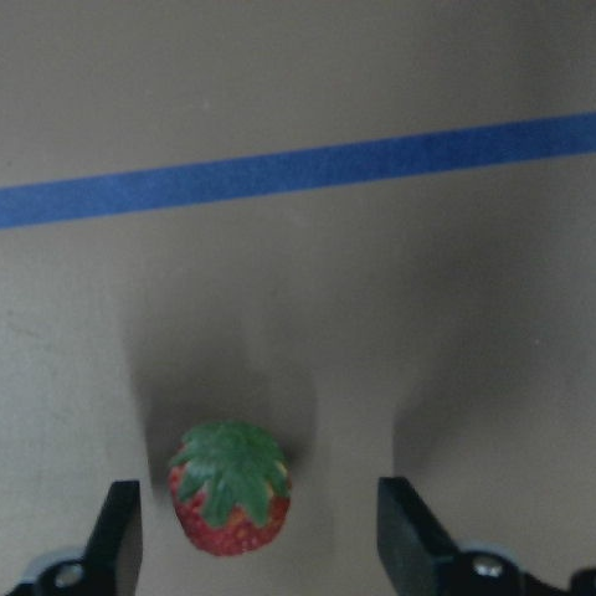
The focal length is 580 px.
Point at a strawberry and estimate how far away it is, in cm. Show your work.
Position in the image: (227, 477)
Edges: (214, 423), (246, 550)
Size in pixels = √((246 − 214)² + (550 − 423)²) = 131 px
Physical size ≈ 3.1 cm
Depth = focal length × physical size / size in pixels = 580 × 3.1 / 131 = 13.7 cm
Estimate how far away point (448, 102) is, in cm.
14.4
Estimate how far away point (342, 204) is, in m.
0.148
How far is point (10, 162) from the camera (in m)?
0.142
